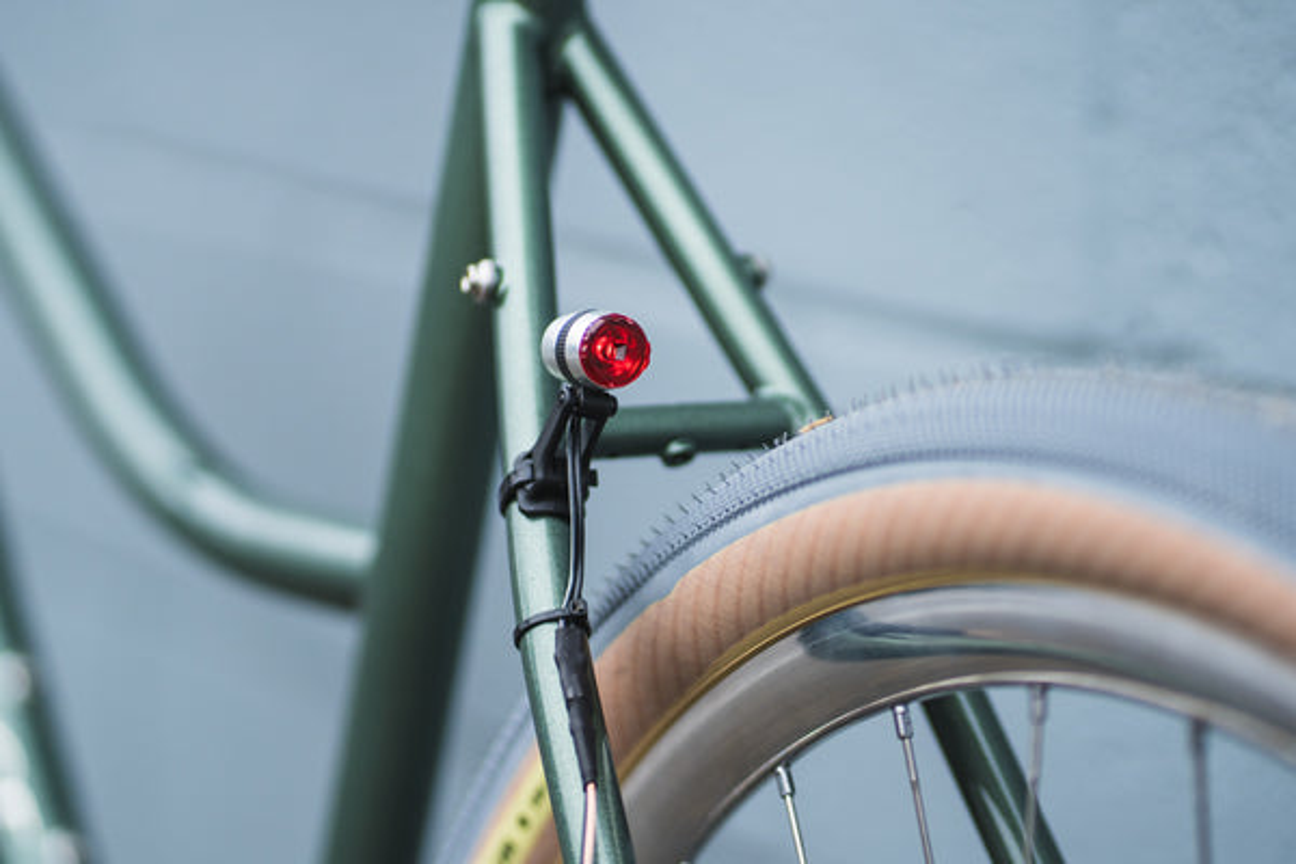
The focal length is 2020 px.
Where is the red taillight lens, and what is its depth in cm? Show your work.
Pixel: (595, 348)
Edges: (541, 346), (649, 353)
Apparent size = sqrt((649 - 541)**2 + (353 - 346)**2) = 108 px
True size ~ 3.0 cm
Depth = focal length * true size / apparent size = 2020 * 3.0 / 108 = 56.1 cm
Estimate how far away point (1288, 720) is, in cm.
44.1
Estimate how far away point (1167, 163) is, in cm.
83.5
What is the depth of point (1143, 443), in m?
0.46
